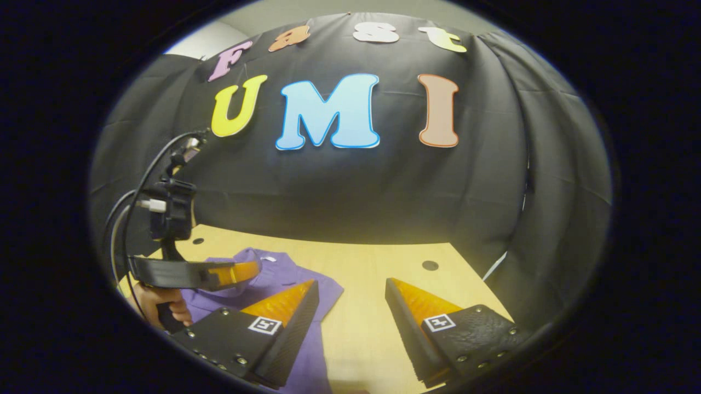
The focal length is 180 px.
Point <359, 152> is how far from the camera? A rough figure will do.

Around 0.48 metres.

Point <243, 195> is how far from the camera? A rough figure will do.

Around 0.54 metres.

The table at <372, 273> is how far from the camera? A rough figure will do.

Around 0.47 metres.

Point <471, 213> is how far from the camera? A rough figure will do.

Around 0.53 metres.

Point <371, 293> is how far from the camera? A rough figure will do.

Around 0.39 metres.

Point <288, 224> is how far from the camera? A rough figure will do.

Around 0.58 metres.

